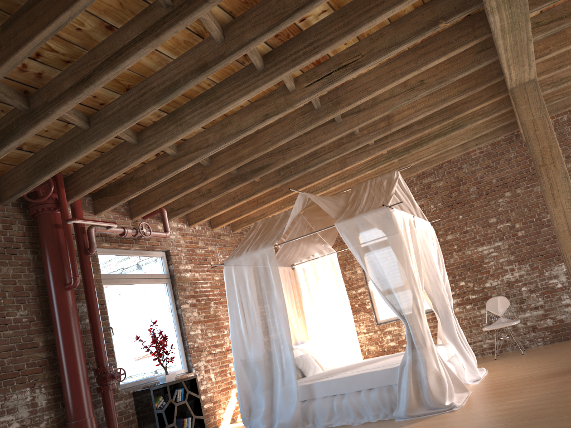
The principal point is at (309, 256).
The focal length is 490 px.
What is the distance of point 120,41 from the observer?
360cm

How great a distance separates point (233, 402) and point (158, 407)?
6.04ft

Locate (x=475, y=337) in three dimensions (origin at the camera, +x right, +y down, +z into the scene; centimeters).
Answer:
(271, 133, 805)

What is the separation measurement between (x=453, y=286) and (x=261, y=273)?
3867 mm

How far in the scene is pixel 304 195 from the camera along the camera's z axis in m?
5.93

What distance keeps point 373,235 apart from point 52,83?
3.22 metres

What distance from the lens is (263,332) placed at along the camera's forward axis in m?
5.74

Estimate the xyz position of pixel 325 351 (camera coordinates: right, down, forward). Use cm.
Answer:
(24, 144, 741)

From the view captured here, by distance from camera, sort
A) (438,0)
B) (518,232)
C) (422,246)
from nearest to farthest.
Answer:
(438,0), (422,246), (518,232)

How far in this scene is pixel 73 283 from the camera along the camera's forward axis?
5151 mm

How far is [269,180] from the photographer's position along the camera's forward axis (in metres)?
7.12

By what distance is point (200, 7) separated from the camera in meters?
3.27

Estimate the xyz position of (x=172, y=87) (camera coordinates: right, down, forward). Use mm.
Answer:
(-1161, -1424, 4133)

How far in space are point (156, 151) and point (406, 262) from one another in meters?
2.80

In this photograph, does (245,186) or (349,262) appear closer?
(245,186)

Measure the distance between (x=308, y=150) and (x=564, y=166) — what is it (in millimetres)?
2909

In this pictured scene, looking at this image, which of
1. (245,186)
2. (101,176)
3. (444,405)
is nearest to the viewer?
(444,405)

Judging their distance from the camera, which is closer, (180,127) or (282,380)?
(180,127)

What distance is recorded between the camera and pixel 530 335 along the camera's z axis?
7.69 meters

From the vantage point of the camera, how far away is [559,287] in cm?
753

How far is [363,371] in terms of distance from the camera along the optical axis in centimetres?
537

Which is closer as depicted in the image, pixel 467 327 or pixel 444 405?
pixel 444 405

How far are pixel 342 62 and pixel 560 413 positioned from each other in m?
3.58
